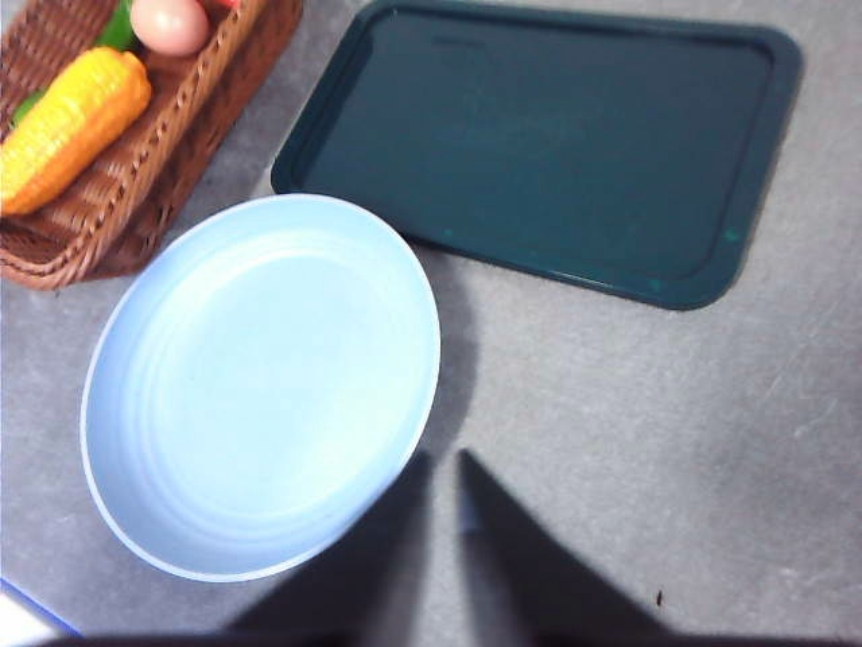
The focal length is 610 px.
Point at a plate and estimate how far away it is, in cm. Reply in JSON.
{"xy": [261, 379], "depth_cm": 33.0}
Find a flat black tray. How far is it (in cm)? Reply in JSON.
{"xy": [540, 134], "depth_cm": 33.5}
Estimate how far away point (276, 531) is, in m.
0.29
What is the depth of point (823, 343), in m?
0.26
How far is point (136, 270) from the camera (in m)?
0.38
